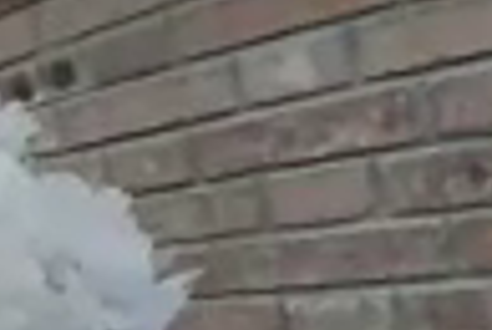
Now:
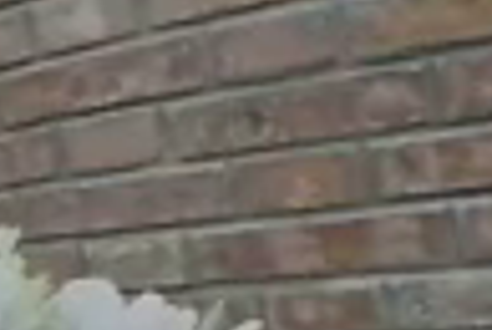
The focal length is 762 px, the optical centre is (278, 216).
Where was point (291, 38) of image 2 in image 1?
out of view
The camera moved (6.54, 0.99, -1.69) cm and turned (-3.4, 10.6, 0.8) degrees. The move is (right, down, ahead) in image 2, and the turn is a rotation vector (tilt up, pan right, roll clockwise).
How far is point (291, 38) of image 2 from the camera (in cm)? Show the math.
Same point in image 1: out of view, so can't triangulate
Depth ≈ 61.5 cm
